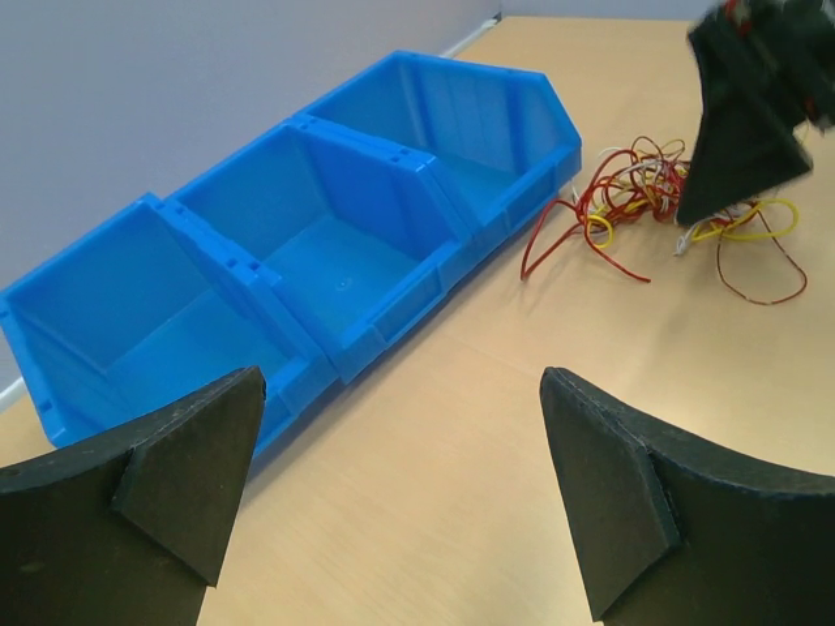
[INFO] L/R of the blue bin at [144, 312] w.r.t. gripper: left
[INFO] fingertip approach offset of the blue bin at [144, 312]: 22.8cm
